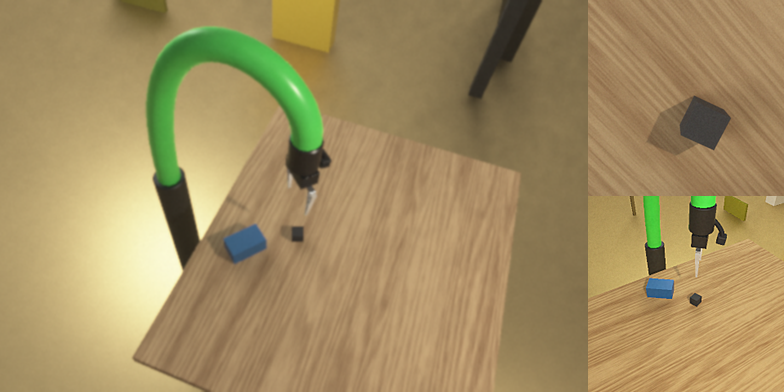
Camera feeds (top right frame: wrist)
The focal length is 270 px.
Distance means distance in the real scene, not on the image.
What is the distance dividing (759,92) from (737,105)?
23 mm

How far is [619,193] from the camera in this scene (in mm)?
256

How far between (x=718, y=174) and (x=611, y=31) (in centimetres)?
16.3

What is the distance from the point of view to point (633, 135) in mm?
246

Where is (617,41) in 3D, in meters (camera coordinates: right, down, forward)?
(-0.059, -0.049, 0.230)

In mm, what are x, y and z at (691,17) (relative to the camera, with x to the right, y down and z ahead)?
(4, -69, 229)

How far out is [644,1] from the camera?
22.5 centimetres

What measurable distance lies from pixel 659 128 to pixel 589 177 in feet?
0.272

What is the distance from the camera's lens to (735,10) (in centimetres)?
23.0

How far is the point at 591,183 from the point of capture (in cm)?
25.3

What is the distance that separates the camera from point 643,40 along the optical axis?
0.231 m

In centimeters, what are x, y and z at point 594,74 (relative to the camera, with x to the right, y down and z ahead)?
(-8.0, -2.1, 23.4)

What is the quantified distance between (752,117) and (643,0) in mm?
141

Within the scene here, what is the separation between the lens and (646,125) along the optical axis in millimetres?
245

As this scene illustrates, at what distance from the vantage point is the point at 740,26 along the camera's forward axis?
233mm

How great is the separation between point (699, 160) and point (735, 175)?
3.7 centimetres

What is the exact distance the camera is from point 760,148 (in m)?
0.255
